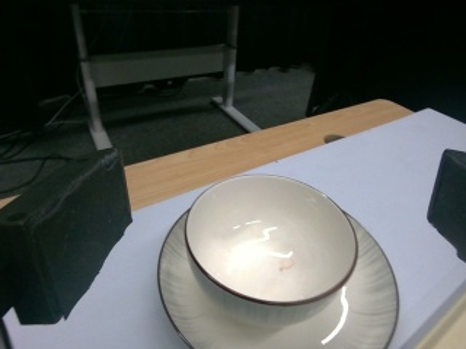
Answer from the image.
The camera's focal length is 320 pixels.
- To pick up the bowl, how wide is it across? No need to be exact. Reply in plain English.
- The span of the bowl from edge to edge is 0.11 m.
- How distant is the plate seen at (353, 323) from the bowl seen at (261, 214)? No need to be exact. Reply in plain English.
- Between the bowl seen at (261, 214) and the plate seen at (353, 323), the distance is 0.11 m.
